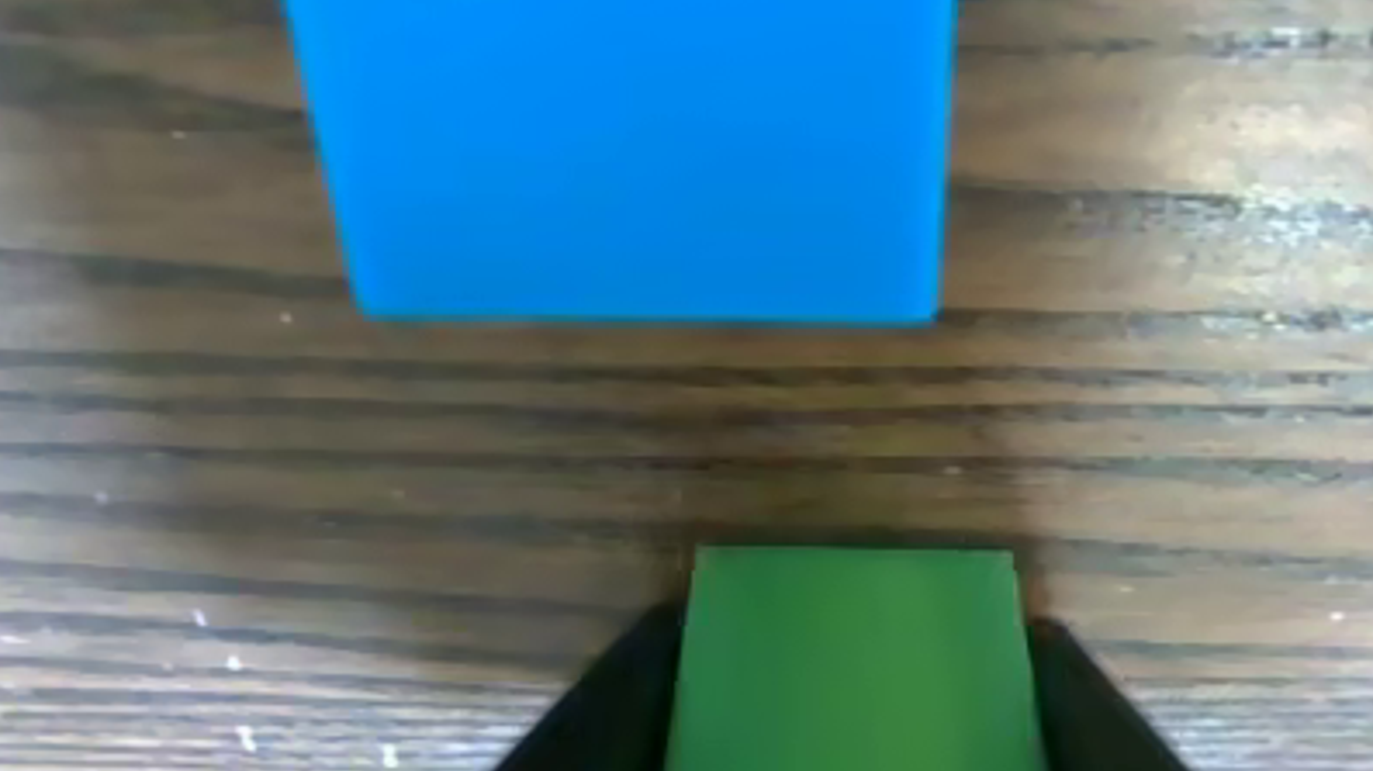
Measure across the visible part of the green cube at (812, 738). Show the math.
True size ~ 2.5 cm
Edge pixels: (672, 738), (1039, 738)
Size in the image = 1039 - 672 = 367 px
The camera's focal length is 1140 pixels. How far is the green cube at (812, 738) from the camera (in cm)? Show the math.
Depth = focal length * true size / size in the image = 1140 * 2.5 / 367 = 7.8 cm
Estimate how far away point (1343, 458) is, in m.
0.088
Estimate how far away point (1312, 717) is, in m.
0.103
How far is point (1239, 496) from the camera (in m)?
0.090
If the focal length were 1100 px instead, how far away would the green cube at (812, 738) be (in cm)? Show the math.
Depth = focal length * true size / size in the image = 1100 * 2.5 / 367 = 7.5 cm
